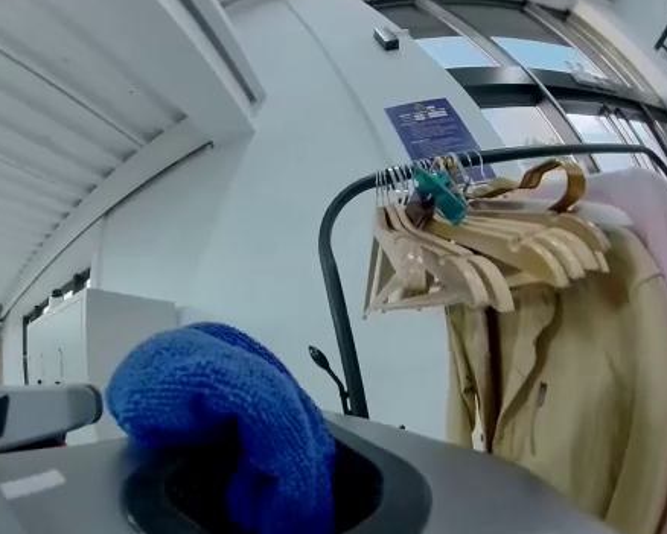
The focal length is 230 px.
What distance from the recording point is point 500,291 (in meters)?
0.13

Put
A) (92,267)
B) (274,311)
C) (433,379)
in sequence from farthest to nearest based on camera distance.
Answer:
1. (92,267)
2. (274,311)
3. (433,379)

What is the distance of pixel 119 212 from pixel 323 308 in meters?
1.52

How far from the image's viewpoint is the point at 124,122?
917 mm

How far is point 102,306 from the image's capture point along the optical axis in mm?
497

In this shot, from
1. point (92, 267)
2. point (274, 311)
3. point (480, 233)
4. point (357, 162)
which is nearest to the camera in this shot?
point (480, 233)

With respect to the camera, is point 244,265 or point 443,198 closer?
point 443,198

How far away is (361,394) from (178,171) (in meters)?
1.42

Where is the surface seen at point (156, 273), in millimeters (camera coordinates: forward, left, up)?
(944, 882, -7)

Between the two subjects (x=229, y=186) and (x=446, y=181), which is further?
(x=229, y=186)

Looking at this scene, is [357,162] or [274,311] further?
[357,162]

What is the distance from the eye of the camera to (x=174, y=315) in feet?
2.72

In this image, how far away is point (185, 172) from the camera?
3.559 ft

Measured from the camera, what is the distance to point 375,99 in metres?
0.99

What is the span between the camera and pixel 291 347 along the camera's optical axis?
2.508 feet

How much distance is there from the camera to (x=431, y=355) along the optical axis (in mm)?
698

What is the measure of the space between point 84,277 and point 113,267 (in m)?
1.03

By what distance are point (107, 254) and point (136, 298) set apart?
86.6 cm

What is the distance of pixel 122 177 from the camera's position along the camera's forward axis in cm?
110.7

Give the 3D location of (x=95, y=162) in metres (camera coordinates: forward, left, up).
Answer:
(0.994, 1.528, 0.790)

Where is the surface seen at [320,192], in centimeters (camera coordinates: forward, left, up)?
(90.9, 4.6, 29.7)

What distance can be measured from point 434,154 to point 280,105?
2.625ft

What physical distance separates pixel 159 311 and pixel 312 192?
79.3 centimetres
